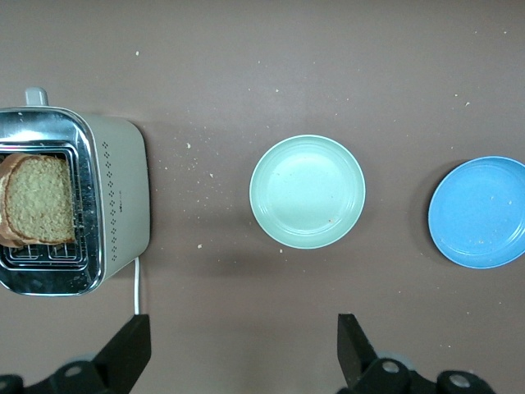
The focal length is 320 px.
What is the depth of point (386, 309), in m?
0.60
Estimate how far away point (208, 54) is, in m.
0.54
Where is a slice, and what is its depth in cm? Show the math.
Location: (35, 184)
Edge pixels: (37, 155), (37, 243)
Span in the image = 243 − 155 = 88 px
Real span ≈ 10.4 cm
Distance = focal length × real span ÷ span in the image = 320 × 10.4 ÷ 88 = 37.8 cm
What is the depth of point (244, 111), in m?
0.55
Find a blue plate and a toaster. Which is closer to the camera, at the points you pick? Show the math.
Blue plate: at (477, 213), depth ≈ 55.9 cm
Toaster: at (102, 149), depth ≈ 41.3 cm
Compare the depths: 41.3 < 55.9
Closer: toaster
